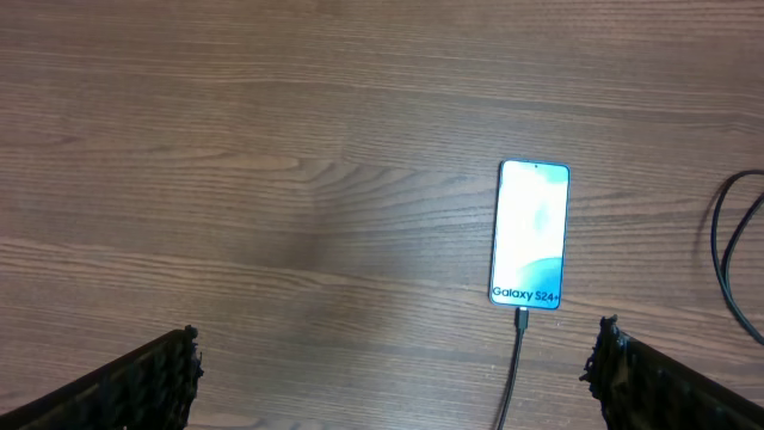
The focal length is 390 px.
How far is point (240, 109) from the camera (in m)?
0.440
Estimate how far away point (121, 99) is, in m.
0.442
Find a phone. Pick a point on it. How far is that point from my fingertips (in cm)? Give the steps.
Where the fingertips would meet: pixel (379, 353), depth ≈ 9.5 cm
Phone: pixel (534, 180), depth ≈ 42.2 cm
Ahead = object depth − fingertip depth = 42.2 − 9.5 = 32.7 cm
Right of the fingertips ≈ 16.5 cm
Down from the fingertips ≈ -7.2 cm
Straight-line distance = √(ahead² + right² + down²) = √(32.7² + 16.5² + (-7.2)²) = 37.3 cm
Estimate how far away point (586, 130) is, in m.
0.434
